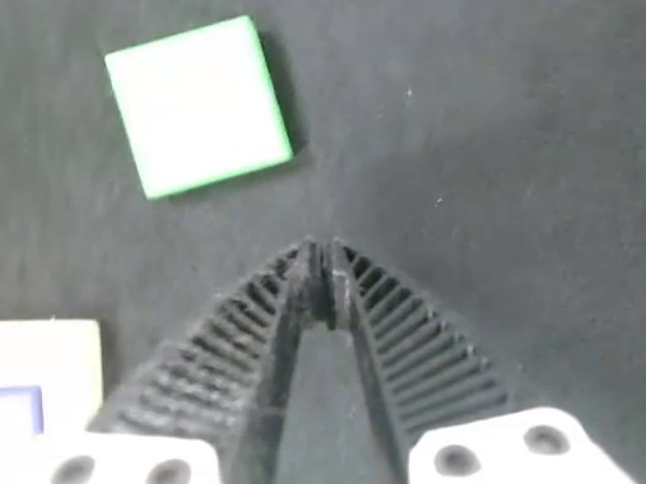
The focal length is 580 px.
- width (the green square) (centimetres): 4
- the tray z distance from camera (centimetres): 15
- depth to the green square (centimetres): 14
